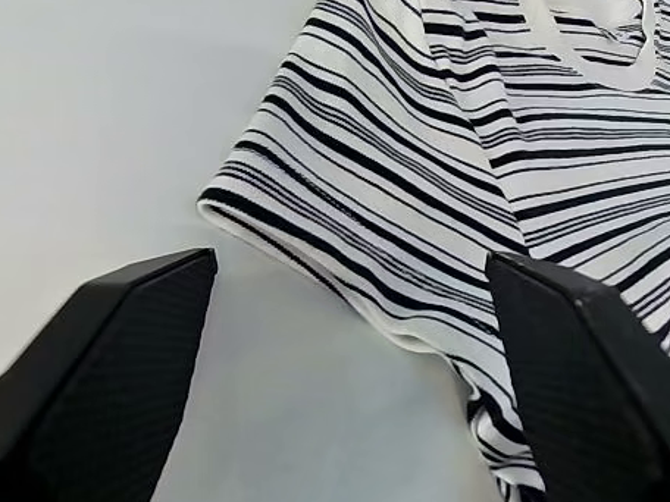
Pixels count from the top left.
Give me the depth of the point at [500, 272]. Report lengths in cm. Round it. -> It's 9 cm away.
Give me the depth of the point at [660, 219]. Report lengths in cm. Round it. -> It's 18 cm away.
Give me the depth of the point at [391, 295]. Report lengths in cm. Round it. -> It's 13 cm away.
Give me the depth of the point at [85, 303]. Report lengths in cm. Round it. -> It's 7 cm away.
